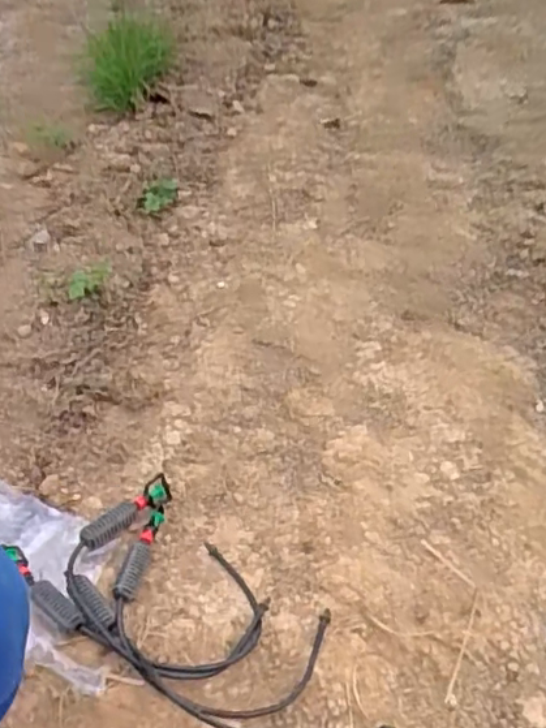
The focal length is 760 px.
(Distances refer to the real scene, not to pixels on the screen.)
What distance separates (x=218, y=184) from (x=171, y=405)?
0.59 m

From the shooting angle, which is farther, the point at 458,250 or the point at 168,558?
the point at 458,250

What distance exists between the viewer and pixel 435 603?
0.75 meters

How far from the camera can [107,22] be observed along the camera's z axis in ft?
6.89

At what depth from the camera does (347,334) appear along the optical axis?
1.10m

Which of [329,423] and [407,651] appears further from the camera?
[329,423]

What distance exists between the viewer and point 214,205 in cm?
136.4

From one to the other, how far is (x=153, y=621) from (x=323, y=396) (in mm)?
397

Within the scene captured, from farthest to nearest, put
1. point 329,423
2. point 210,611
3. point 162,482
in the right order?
point 329,423, point 162,482, point 210,611

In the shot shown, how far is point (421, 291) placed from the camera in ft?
3.96

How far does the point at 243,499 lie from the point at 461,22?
6.346 feet

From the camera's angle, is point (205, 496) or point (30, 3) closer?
point (205, 496)

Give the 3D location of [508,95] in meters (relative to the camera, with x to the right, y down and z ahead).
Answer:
(0.561, -0.636, 1.918)

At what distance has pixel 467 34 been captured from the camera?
2227mm

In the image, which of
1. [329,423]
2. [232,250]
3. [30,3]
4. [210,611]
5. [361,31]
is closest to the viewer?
[210,611]

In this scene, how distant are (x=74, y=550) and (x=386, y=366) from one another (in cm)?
49.4

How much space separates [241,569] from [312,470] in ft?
0.54

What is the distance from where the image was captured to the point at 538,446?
94.0 centimetres

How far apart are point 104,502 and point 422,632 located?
370 millimetres

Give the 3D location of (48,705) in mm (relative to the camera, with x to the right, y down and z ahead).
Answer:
(-202, 308, 649)

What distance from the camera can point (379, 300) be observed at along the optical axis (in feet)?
3.85

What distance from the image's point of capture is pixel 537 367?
1085 mm

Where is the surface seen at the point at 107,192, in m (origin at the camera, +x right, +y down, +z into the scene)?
(-0.283, -0.291, 1.311)
